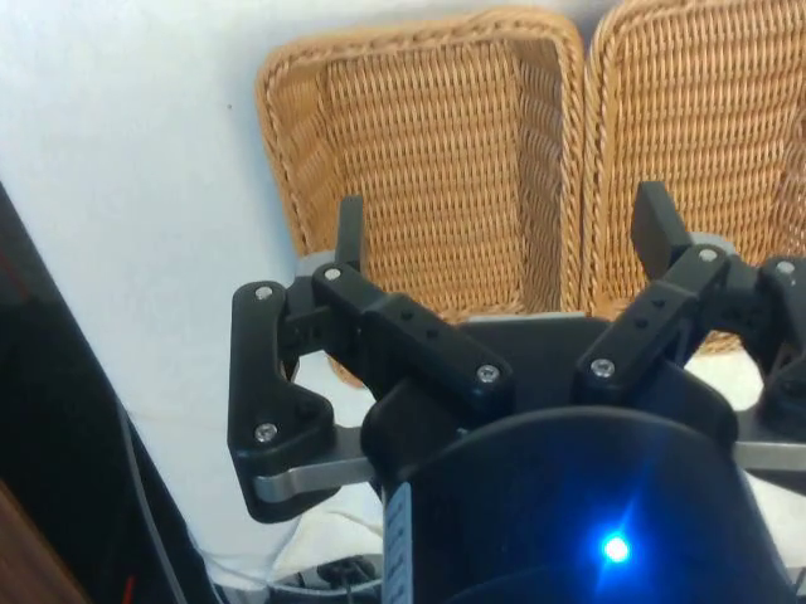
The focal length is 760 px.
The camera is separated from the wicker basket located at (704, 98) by 52.1 centimetres.
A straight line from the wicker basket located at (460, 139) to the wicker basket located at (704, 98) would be 16.6 centimetres long.
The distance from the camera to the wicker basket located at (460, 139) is 54.1 centimetres.
